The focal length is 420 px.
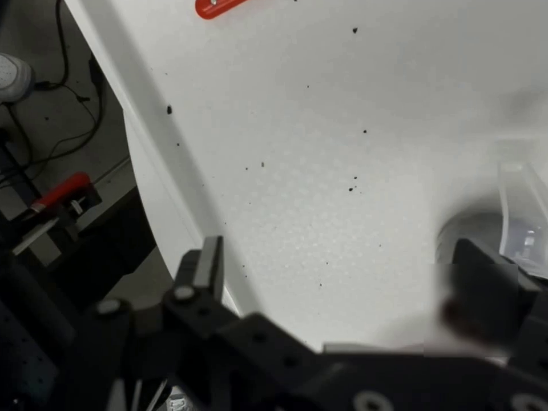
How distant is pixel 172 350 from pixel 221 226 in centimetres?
26.7

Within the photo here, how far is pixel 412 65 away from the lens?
278 millimetres

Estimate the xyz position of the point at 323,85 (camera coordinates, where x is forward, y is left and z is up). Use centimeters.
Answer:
(29.7, -3.5, 8.5)

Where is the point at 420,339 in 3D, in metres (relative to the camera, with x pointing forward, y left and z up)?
(0.383, -0.132, -0.121)

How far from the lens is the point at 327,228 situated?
351mm

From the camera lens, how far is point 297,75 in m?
0.297

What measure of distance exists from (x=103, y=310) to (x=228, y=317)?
1.21 inches

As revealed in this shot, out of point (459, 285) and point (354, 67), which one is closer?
point (459, 285)

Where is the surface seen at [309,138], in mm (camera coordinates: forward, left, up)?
(318, -26, 51)

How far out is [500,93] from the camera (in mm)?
274

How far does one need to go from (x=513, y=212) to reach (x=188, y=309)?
27.9cm

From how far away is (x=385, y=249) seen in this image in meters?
0.347

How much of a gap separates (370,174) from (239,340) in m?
0.250

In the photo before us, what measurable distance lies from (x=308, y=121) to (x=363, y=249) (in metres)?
0.117

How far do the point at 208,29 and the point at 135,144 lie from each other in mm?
120

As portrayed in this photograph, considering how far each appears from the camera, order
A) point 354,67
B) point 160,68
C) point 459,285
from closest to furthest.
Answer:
point 459,285
point 354,67
point 160,68

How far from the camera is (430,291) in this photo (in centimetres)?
35.6

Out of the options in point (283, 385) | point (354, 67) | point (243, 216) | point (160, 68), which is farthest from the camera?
point (243, 216)

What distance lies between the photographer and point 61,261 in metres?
0.488

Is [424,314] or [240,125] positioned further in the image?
[424,314]

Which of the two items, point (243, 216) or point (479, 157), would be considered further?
point (243, 216)

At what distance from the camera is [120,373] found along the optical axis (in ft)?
0.277

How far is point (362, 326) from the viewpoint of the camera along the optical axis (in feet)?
1.286
